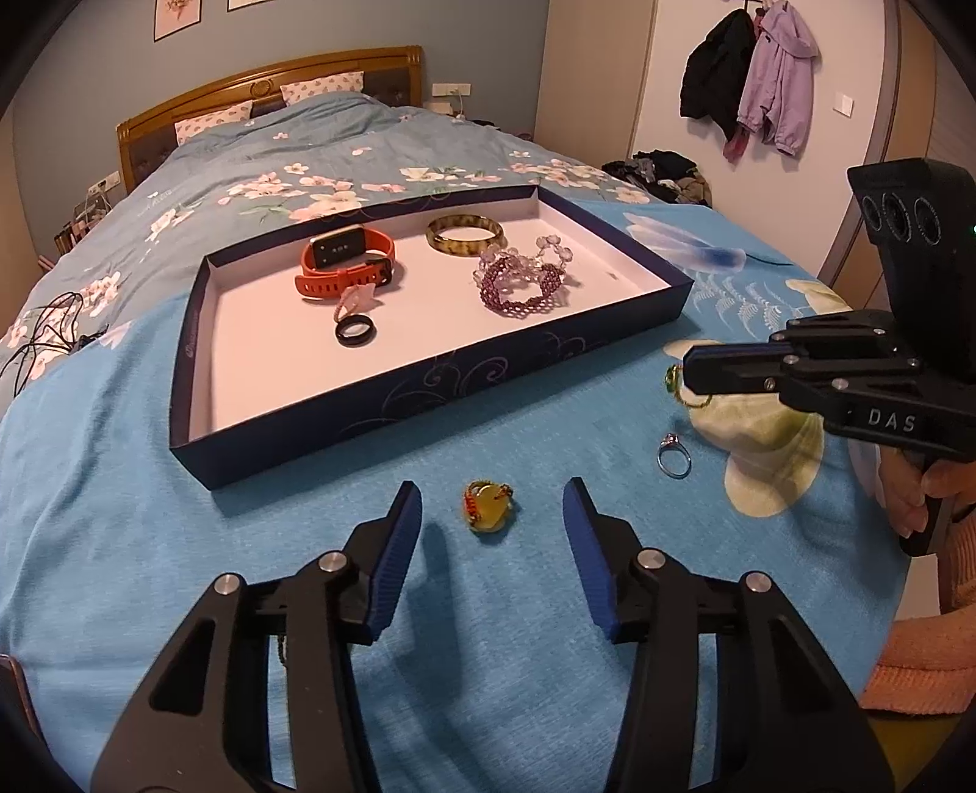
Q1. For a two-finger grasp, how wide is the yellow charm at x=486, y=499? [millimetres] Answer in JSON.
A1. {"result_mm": 17}

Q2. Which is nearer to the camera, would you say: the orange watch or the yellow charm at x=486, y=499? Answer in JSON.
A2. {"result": "yellow charm"}

